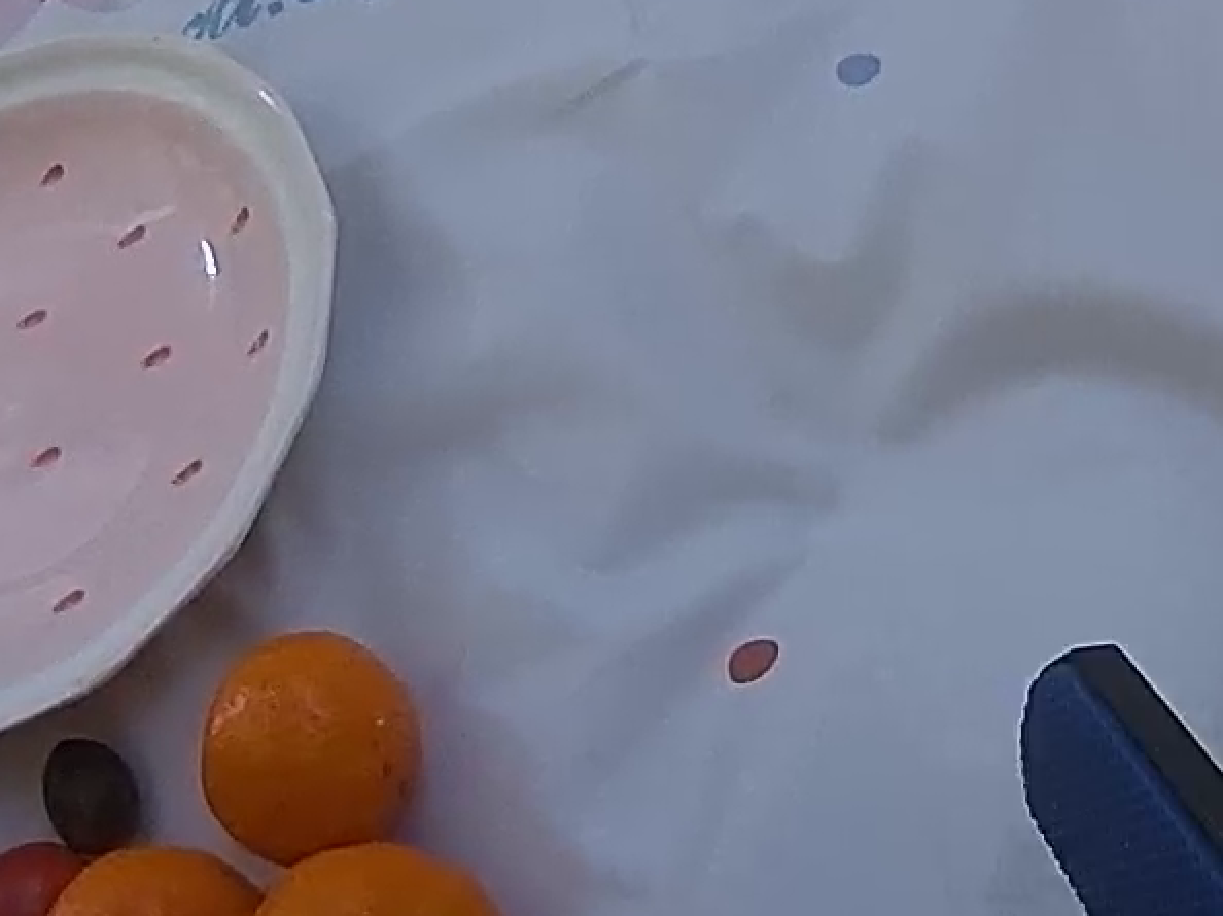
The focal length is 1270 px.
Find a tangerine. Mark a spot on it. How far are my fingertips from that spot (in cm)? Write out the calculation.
Where the fingertips would meet: at (511, 649), depth ≈ 12.9 cm
Tangerine: at (318, 748), depth ≈ 20.4 cm
Ahead = object depth - fingertip depth = 20.4 - 12.9 = 7.5 cm
Right of the fingertips ≈ -3.2 cm
Down from the fingertips ≈ 3.9 cm
Straight-line distance = √(ahead² + right² + down²) = √(7.5² + (-3.2)² + 3.9²) = 9.0 cm
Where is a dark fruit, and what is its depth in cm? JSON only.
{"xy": [89, 785], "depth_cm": 23.3}
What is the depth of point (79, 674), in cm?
22.7
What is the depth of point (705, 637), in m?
0.22
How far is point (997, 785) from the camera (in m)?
0.19
